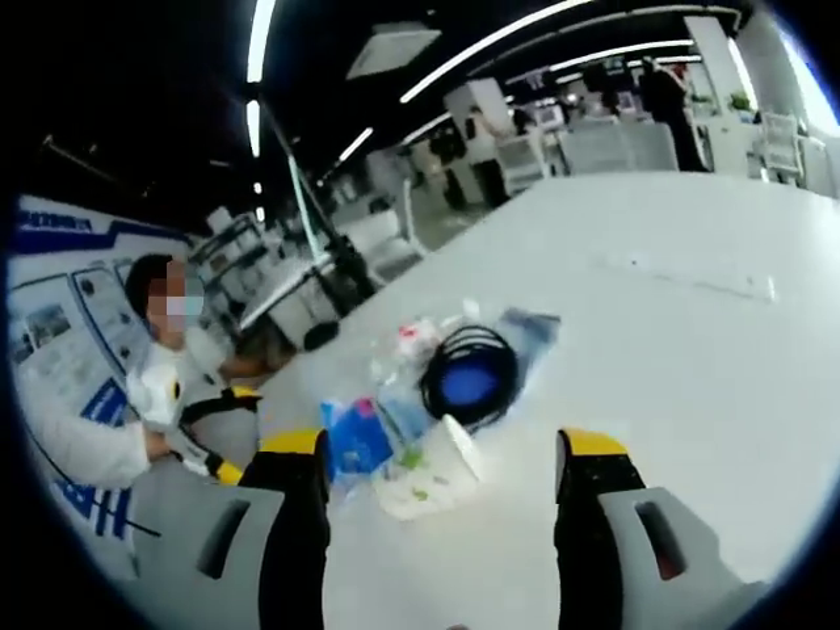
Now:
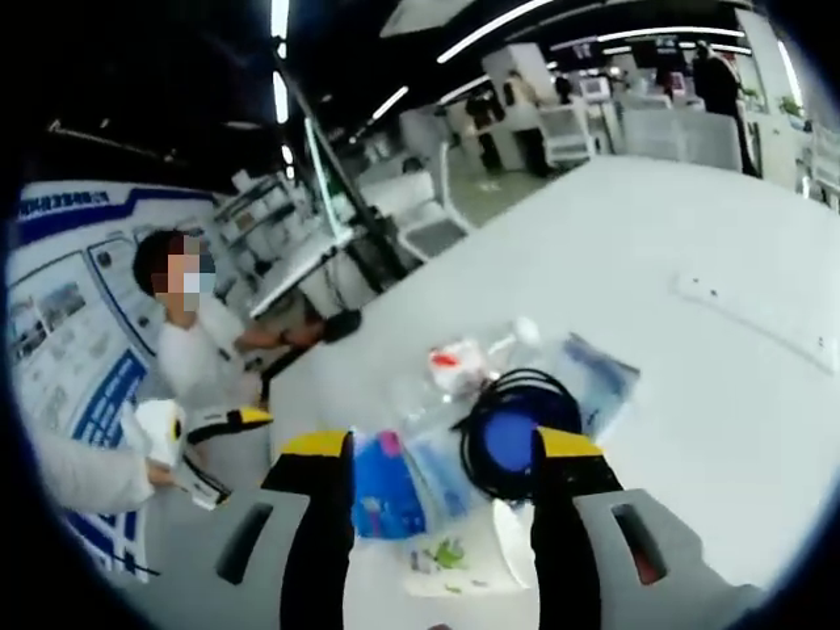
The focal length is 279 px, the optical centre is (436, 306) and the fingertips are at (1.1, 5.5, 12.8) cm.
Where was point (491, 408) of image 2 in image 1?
[444, 362]
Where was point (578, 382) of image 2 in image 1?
[514, 339]
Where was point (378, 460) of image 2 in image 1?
[355, 421]
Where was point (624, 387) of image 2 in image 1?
[549, 335]
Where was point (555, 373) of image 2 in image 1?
[494, 329]
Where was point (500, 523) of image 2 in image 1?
[453, 427]
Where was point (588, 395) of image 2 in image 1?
[521, 345]
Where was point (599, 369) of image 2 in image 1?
[529, 325]
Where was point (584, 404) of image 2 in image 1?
[518, 351]
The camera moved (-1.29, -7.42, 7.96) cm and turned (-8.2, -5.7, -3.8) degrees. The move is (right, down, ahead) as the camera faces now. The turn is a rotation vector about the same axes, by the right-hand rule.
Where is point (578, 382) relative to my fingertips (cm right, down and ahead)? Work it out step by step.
Match in image 1: (514, 339)
Lens distortion: too large to triangulate
Depth ≈ 23.5 cm
Right of the camera ≈ 13.5 cm
Down from the camera ≈ 7.3 cm
Offset = (right, down, depth) − fingertips = (13.5, 7.3, 23.5) − (1.1, 5.5, 12.8) = (12.4, 1.8, 10.7) cm
Is that point where the fingertips would close? no
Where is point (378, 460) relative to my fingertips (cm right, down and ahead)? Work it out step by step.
Match in image 1: (355, 421)
Lens distortion: too large to triangulate
Depth ≈ 26.1 cm
Right of the camera ≈ -6.2 cm
Down from the camera ≈ 16.5 cm
Offset = (right, down, depth) − fingertips = (-6.2, 16.5, 26.1) − (1.1, 5.5, 12.8) = (-7.3, 11.0, 13.3) cm
Is that point where the fingertips would close? no
